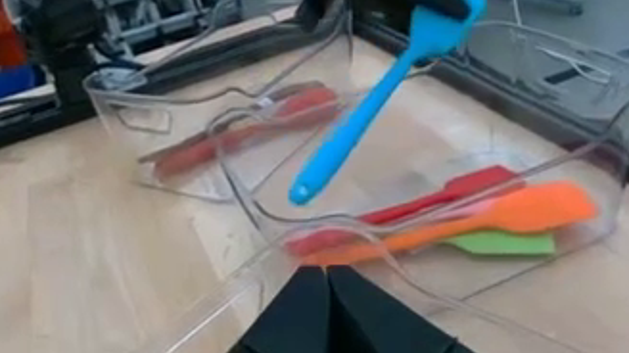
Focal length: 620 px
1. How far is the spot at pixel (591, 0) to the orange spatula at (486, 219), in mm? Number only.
2847
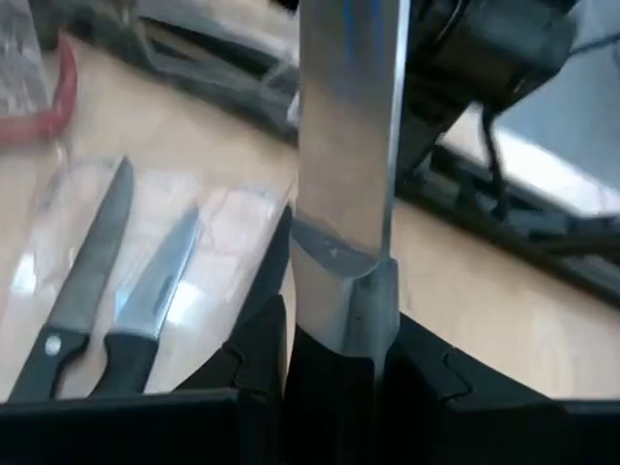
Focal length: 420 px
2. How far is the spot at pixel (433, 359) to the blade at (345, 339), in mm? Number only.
15
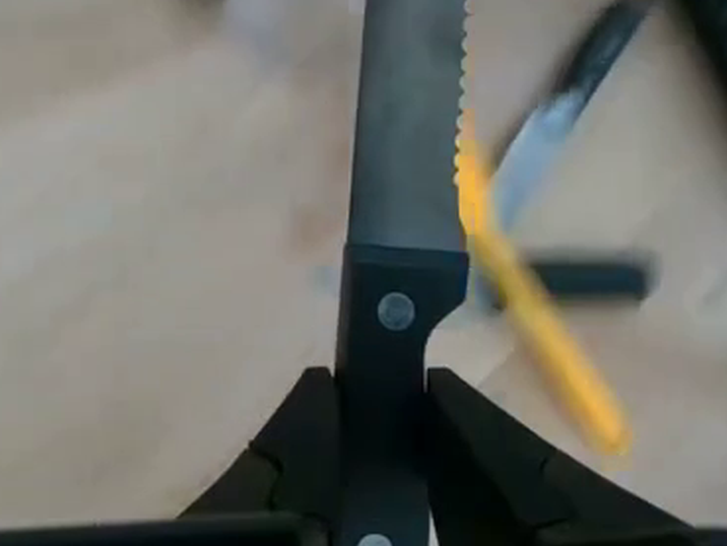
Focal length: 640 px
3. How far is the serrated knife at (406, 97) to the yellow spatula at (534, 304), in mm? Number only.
209
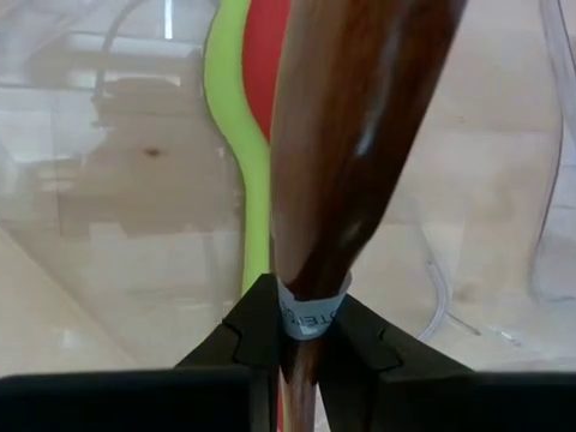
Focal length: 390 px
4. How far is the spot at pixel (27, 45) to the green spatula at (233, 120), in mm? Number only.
74
